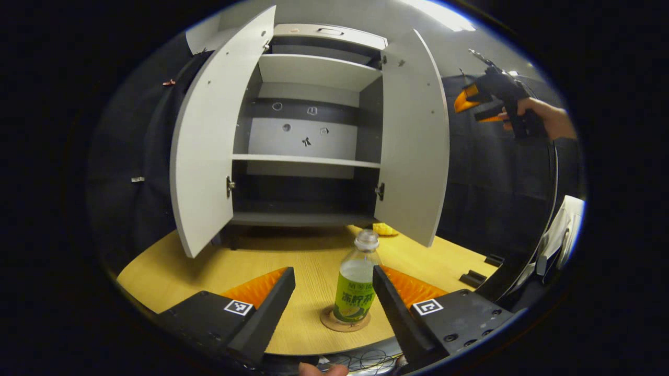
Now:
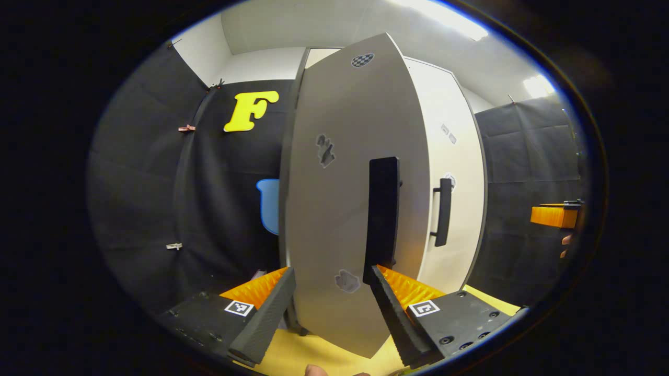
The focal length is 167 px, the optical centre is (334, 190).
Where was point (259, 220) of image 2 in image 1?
hidden
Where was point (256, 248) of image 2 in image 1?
hidden
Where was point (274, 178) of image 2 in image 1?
hidden
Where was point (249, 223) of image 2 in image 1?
hidden
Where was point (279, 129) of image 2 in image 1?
hidden
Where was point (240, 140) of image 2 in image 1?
hidden
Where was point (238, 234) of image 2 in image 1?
hidden
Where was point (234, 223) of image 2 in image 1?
hidden
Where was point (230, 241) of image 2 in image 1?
hidden
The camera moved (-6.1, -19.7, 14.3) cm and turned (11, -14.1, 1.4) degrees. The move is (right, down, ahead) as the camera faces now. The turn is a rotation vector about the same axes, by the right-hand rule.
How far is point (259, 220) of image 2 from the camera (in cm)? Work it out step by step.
Same point in image 1: hidden, so can't triangulate
Estimated depth ≈ 78.8 cm
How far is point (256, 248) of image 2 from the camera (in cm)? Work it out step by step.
Same point in image 1: hidden, so can't triangulate
Estimated depth ≈ 77.0 cm
